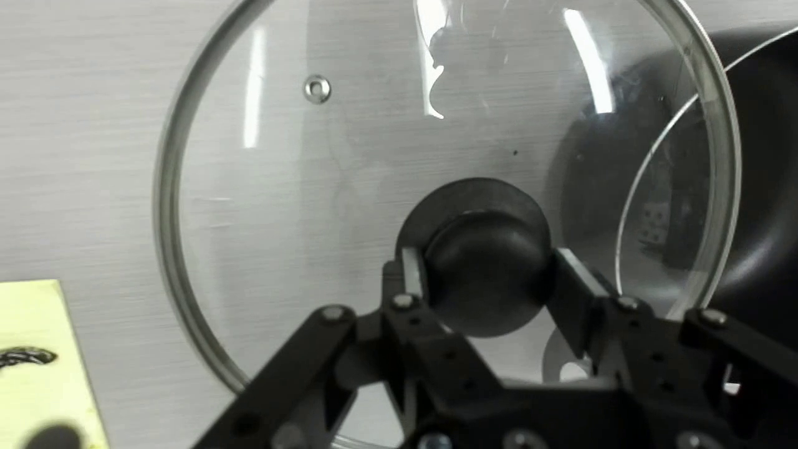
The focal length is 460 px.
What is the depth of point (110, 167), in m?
0.34
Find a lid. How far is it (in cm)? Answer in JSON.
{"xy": [292, 145], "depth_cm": 34.5}
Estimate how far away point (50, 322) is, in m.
0.37
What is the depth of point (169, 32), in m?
0.31
